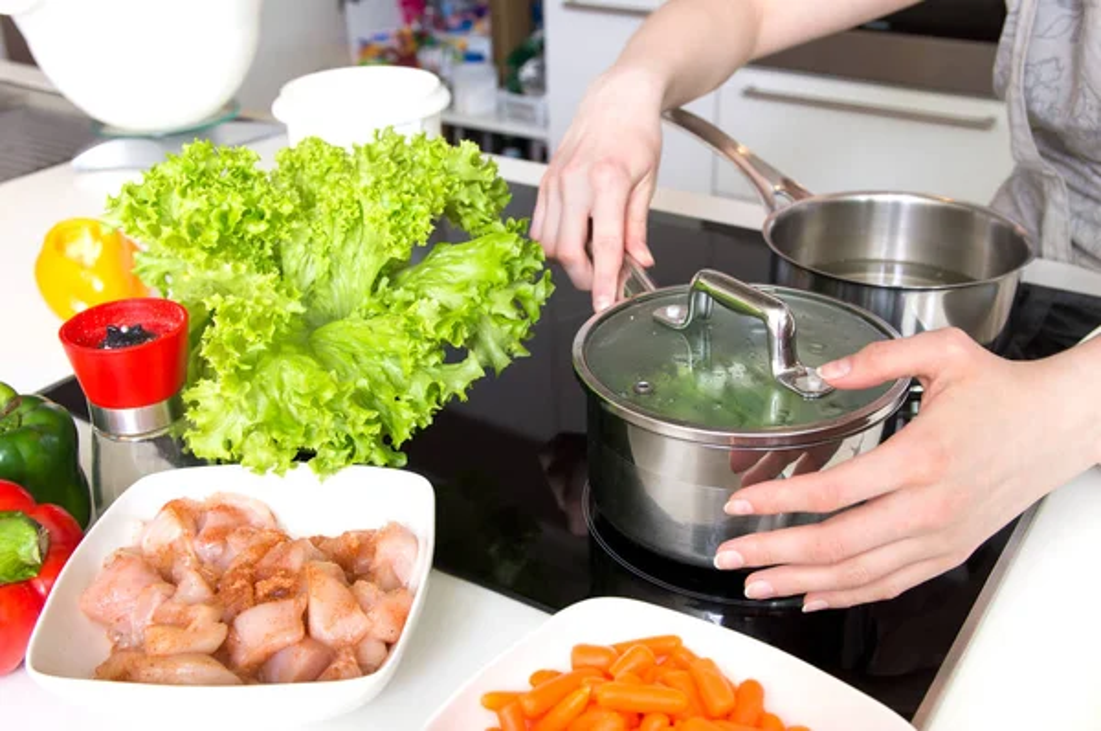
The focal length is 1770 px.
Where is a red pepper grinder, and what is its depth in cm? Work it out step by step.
Location: (131, 388)
Edges: (129, 300), (133, 483)
Size in the image = √((133 - 129)² + (483 - 300)²) = 183 px
Physical size ≈ 9.7 cm
Distance = focal length × physical size / size in the image = 1770 × 9.7 / 183 = 93.8 cm
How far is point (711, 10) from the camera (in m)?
1.259
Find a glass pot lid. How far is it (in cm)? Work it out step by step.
Location: (733, 364)
Edges: (575, 349), (909, 382)
Size in the image = √((909 - 575)² + (382 - 349)²) = 336 px
Physical size ≈ 17.3 cm
Distance = focal length × physical size / size in the image = 1770 × 17.3 / 336 = 91.1 cm
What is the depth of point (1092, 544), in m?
0.949
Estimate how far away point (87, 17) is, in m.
1.366
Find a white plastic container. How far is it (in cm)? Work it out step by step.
Location: (362, 103)
Edges: (272, 111), (450, 98)
Size in the image = √((450 - 272)² + (111 - 98)²) = 178 px
Physical size ≈ 13.2 cm
Distance = focal length × physical size / size in the image = 1770 × 13.2 / 178 = 131.3 cm
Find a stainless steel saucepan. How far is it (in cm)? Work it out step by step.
Location: (885, 248)
Edges: (665, 116), (1013, 296)
Size in the image = √((1013 - 665)² + (296 - 116)²) = 392 px
Physical size ≈ 25.7 cm
Distance = focal length × physical size / size in the image = 1770 × 25.7 / 392 = 116.0 cm
